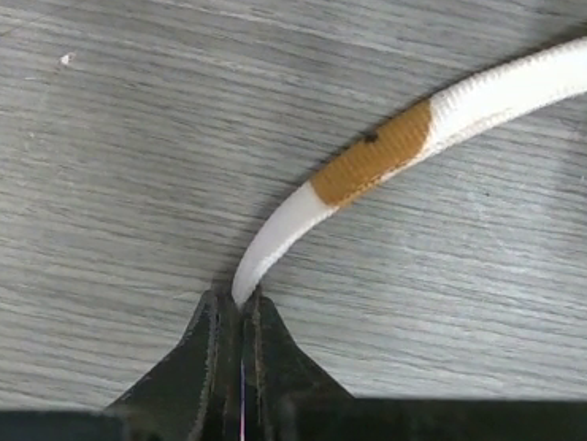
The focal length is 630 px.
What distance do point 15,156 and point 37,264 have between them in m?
0.026

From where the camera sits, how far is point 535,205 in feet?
0.480

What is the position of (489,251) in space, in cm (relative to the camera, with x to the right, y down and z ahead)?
(4.6, 0.7, 15.0)

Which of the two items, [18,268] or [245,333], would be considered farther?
[18,268]

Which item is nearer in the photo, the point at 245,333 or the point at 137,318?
the point at 245,333

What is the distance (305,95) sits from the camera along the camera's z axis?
0.441 feet

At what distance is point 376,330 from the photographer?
0.509 feet

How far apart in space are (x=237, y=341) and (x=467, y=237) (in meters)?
0.064

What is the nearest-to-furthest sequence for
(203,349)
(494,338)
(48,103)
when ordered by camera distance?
(203,349)
(48,103)
(494,338)

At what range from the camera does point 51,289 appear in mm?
146

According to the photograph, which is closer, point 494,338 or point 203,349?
point 203,349

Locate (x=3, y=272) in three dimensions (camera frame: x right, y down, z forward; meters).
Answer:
(-0.069, 0.012, 0.144)

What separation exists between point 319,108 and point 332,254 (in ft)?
0.113

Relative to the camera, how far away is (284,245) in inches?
5.59

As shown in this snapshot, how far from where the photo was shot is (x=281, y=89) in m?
0.134

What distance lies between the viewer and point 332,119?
5.37 inches

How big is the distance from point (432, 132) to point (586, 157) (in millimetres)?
38

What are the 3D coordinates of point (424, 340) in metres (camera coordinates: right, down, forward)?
(0.032, 0.030, 0.157)

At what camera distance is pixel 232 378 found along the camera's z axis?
0.094 meters

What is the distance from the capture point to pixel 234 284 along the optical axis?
0.480 feet

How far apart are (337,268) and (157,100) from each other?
0.056 meters

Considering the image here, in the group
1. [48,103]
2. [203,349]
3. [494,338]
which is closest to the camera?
[203,349]
